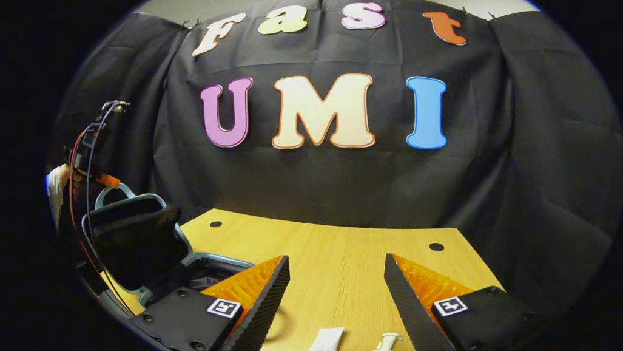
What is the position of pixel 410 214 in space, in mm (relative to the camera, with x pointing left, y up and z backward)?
(-390, -175, -689)

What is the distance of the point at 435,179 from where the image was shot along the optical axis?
2.078 feet

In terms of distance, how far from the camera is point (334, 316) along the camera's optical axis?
11.88 inches

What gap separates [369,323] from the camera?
269 millimetres

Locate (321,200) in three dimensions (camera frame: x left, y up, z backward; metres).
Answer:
(-0.039, -0.110, -0.750)

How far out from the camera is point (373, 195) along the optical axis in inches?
27.78

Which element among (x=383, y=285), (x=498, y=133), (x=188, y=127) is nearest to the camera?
(x=383, y=285)

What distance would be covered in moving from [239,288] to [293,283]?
39.5 cm

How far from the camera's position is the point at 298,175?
74.2 cm

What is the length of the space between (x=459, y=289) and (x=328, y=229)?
25.76 inches

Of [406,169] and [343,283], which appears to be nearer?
[343,283]

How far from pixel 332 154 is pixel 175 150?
0.817 meters

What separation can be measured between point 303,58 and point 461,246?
0.983 meters

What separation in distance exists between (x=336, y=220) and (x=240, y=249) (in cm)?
39.4

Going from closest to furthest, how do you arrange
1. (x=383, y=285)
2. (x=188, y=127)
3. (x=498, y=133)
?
(x=383, y=285)
(x=498, y=133)
(x=188, y=127)

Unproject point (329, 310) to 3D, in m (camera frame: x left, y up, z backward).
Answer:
(-0.026, -0.325, -0.323)

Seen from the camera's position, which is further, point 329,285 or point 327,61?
point 327,61

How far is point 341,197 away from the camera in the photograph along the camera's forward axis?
0.731m

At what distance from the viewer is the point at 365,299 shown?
34.2cm

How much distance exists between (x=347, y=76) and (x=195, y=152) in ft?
2.523

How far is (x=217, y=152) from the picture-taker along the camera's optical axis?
792mm

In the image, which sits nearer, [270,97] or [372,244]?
[372,244]

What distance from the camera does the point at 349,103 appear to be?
2.100 feet
